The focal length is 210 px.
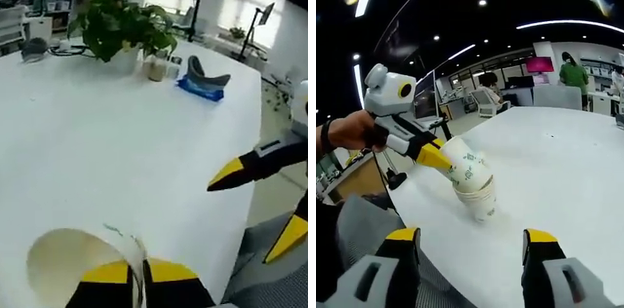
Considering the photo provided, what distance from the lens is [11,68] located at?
650 mm

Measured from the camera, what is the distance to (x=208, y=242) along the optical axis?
0.997 ft

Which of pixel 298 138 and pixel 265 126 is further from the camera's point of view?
pixel 265 126

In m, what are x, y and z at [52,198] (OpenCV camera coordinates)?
(-0.163, 0.071, 0.297)

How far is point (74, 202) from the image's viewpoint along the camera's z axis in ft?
0.99

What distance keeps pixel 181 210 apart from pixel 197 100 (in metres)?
0.46

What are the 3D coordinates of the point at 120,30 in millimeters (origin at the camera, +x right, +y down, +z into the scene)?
(-102, -412, 592)

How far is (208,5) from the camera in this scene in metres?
4.07

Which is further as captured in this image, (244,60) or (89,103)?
(244,60)

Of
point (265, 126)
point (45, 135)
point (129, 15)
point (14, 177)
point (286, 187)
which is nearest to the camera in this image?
point (14, 177)

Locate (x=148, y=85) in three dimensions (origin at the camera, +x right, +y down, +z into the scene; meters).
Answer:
(-0.016, -0.242, 0.700)

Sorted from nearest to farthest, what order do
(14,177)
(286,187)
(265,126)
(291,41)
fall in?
1. (14,177)
2. (286,187)
3. (265,126)
4. (291,41)

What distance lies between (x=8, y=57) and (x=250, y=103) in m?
1.18

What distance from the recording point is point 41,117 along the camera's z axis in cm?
44.5

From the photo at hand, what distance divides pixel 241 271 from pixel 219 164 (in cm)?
24.2

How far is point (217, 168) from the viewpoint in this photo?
0.45m

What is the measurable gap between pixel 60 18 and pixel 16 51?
2.58 m

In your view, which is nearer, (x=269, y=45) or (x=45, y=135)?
(x=45, y=135)

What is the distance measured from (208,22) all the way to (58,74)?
5045 millimetres

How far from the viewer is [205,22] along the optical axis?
4.24 metres

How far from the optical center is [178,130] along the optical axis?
20.39 inches

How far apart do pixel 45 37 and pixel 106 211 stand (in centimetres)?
319.9

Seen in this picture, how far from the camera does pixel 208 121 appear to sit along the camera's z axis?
0.59 meters
